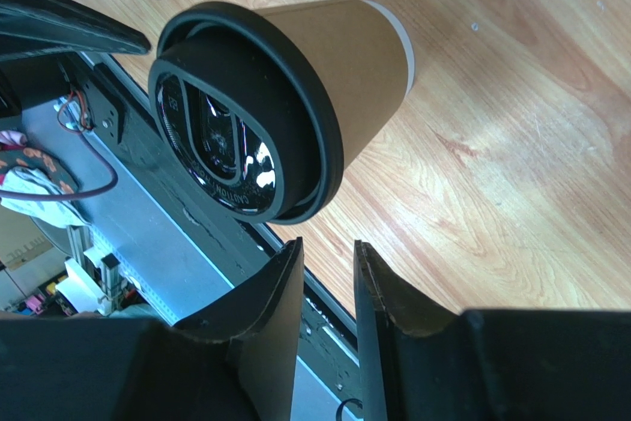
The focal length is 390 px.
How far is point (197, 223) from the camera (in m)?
0.451
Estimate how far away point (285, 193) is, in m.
0.134
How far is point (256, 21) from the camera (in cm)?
12.3
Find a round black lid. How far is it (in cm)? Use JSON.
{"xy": [241, 101], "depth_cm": 12.0}
